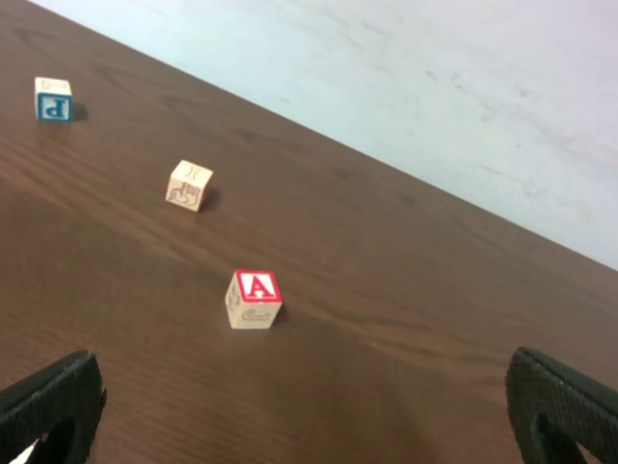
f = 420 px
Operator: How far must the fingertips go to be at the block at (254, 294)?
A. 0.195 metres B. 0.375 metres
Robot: A.
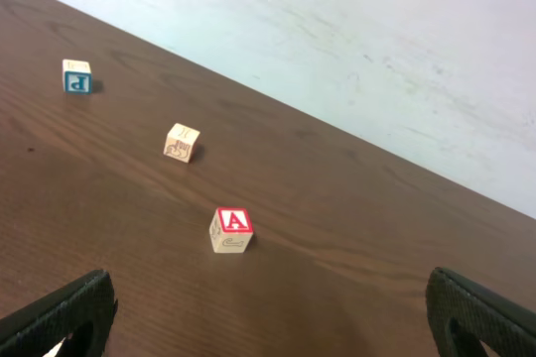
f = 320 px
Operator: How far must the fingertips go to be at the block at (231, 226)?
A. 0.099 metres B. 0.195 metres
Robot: B.
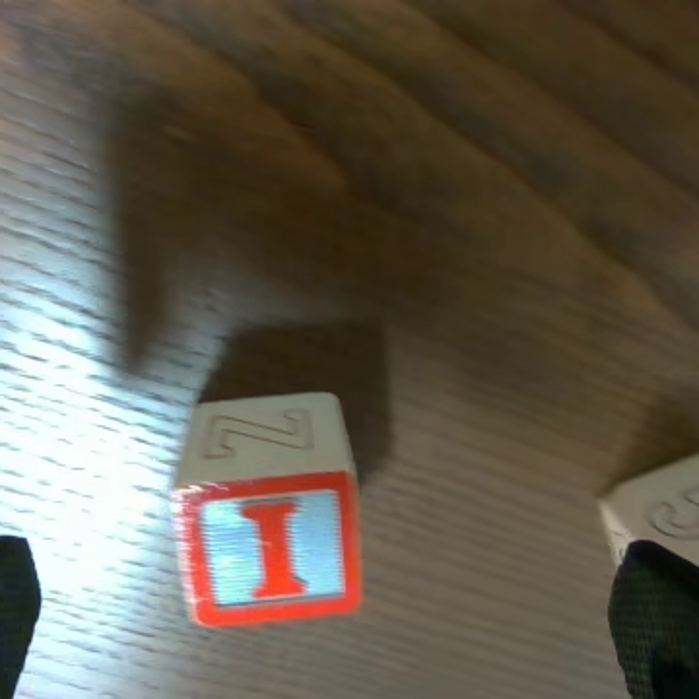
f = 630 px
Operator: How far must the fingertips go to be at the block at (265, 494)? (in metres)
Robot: 0.015 metres
